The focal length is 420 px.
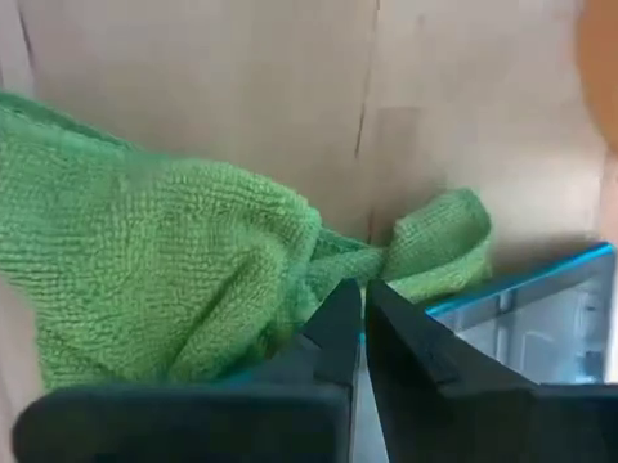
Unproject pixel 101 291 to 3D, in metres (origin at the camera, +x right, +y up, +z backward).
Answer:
(-0.046, -0.013, -0.094)

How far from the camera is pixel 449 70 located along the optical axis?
5.15 inches

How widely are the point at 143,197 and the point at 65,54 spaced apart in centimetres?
4.0

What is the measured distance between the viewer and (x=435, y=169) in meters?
0.14

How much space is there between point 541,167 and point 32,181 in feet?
0.51

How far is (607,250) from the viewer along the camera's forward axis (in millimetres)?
150

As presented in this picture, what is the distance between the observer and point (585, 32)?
13.3 cm

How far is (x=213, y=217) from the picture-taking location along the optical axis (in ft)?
0.32

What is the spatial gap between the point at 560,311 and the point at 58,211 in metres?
0.15

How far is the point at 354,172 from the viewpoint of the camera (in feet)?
0.43

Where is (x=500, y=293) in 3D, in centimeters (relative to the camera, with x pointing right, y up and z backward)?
(6.0, -2.0, -12.8)

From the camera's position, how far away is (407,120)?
133 millimetres

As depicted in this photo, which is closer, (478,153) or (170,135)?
(170,135)

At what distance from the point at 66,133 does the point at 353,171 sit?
76mm

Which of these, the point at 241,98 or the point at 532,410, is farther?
the point at 241,98

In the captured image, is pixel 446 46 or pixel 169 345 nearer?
pixel 169 345

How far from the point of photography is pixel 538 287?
0.442ft
